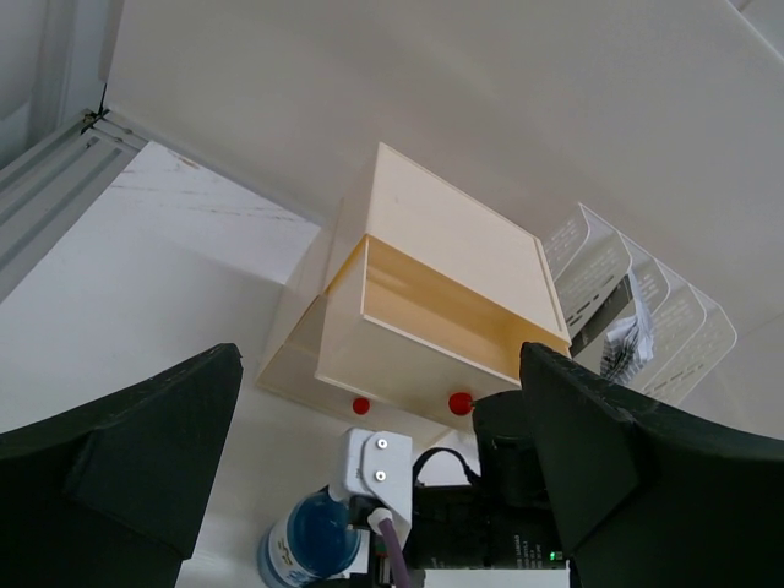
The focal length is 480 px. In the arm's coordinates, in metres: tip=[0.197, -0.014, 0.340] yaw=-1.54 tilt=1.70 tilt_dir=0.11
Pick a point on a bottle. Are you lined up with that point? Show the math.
Bottle: pixel (311, 544)
Spot straight below the gripper: below the picture
Error right in the picture ≈ 0.101 m
Error up in the picture ≈ 0.049 m
Picture right, in the arm's axes = (cos(yaw), sin(yaw)) = (cos(-1.54), sin(-1.54)) = (0.031, -1.000)
Picture up, in the arm's axes = (-sin(yaw), cos(yaw)) = (1.000, 0.031)
Move = error right × picture right + error up × picture up = 0.101 × (0.031, -1.000) + 0.049 × (1.000, 0.031) = (0.052, -0.099) m
Goal = tip + move = (0.197, -0.014) + (0.052, -0.099) = (0.249, -0.113) m
Length of the move = √(0.052² + (-0.099)²) = 0.112 m
Lined up (within 0.02 m)? 0.112 ≥ 0.02, so no
